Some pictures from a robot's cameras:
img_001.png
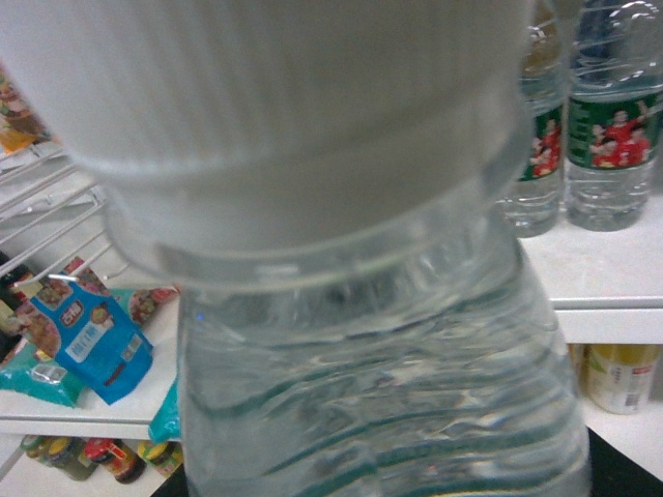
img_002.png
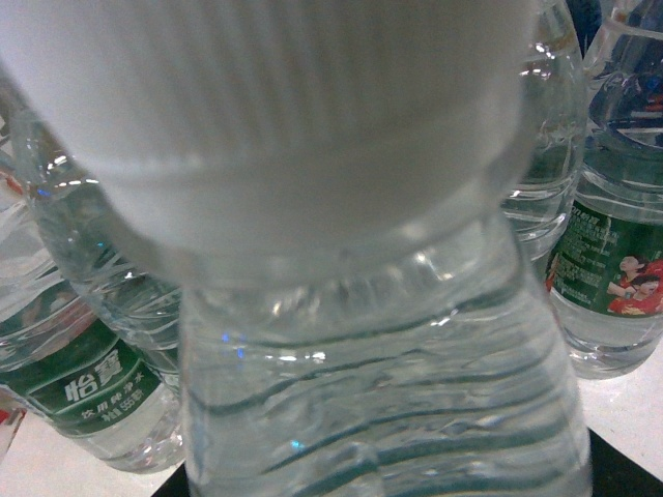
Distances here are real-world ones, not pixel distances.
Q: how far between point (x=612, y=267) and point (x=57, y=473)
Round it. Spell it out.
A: thirty-two centimetres
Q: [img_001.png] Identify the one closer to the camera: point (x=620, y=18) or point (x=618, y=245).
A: point (x=620, y=18)
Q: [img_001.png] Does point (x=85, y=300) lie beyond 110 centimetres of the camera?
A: no
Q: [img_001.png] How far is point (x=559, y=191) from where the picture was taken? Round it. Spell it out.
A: thirty-six centimetres
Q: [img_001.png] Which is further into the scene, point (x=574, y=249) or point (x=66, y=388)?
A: point (x=66, y=388)
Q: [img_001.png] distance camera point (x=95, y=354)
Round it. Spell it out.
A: sixty-four centimetres
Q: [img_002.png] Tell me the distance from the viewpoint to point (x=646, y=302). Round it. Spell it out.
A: eighteen centimetres
